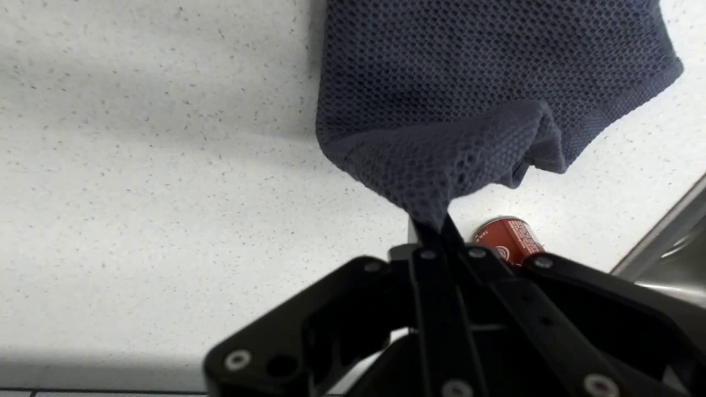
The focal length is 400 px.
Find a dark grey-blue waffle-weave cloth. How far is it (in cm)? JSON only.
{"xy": [474, 89], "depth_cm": 26.2}
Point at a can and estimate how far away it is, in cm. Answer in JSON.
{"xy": [506, 235], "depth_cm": 34.8}
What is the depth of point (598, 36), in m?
0.247
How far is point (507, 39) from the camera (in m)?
0.247
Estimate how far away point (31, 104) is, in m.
0.258
